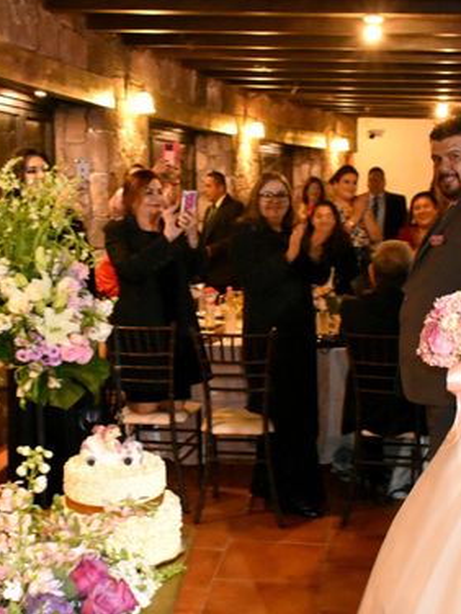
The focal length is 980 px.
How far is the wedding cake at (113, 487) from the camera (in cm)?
229.9
